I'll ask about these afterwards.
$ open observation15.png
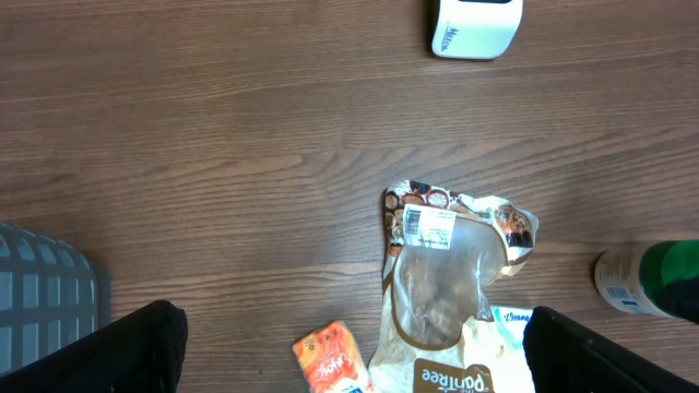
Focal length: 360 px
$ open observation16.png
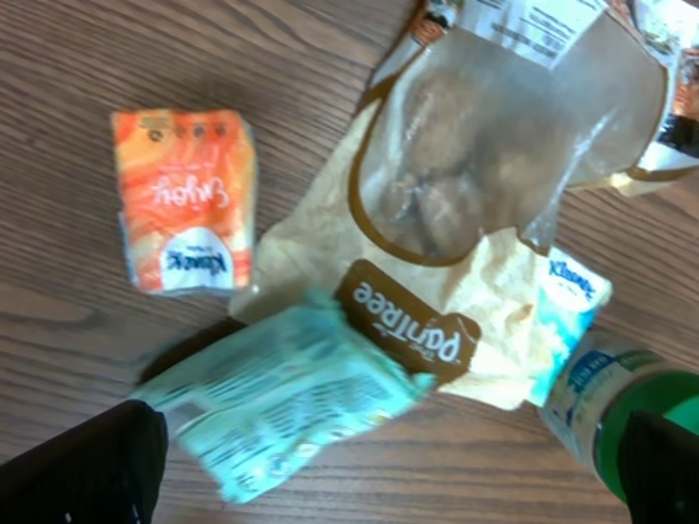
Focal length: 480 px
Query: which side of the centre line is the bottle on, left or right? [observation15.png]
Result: Right.
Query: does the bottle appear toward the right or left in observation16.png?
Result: Right.
